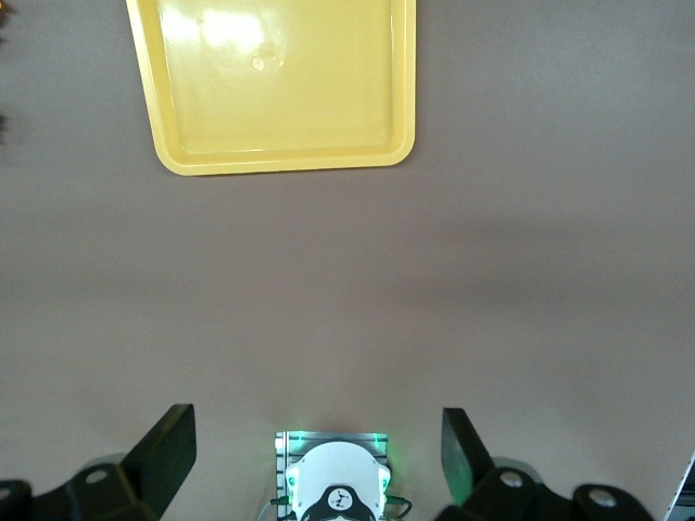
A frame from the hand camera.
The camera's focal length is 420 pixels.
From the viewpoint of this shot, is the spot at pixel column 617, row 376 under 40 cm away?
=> No
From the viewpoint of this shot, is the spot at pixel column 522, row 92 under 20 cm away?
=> No
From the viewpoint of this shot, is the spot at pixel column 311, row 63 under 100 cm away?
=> Yes
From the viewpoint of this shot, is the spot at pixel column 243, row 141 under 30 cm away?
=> No
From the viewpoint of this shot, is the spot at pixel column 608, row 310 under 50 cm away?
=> No
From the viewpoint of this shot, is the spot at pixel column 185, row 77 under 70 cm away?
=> Yes
